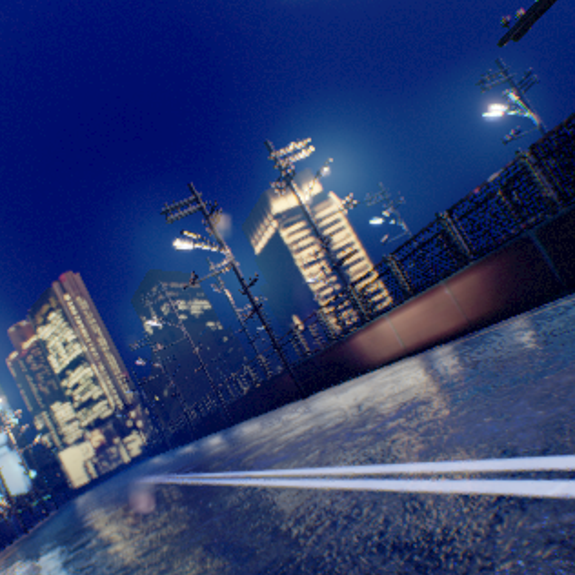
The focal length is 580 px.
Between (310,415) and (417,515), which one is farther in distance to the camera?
(310,415)

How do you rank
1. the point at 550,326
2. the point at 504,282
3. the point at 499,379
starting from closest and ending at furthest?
1. the point at 499,379
2. the point at 550,326
3. the point at 504,282

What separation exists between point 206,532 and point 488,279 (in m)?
9.38

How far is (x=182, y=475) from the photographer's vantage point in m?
14.3

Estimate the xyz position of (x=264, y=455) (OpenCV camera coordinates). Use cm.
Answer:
(-42, 286, 959)

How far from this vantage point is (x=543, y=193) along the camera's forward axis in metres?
11.2

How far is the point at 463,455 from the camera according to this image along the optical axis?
3.91 metres

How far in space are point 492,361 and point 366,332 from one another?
10.3 meters

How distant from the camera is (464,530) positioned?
266 centimetres

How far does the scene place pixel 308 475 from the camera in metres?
5.81

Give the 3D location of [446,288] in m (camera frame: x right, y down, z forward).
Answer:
(3.49, 0.14, 14.24)

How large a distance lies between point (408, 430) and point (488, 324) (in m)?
8.28

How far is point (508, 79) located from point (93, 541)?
95.4ft

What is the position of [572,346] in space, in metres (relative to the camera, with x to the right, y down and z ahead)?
(2.60, 0.61, 5.99)

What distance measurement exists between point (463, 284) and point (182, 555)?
10.3 metres

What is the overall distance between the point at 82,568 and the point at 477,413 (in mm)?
5231

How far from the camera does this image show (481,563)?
2270 millimetres

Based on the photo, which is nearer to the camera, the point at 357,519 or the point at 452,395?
the point at 357,519

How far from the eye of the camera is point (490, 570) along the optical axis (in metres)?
2.18

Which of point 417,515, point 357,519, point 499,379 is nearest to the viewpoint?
point 417,515

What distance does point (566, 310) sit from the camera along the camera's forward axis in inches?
361

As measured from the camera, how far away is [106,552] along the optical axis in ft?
24.0
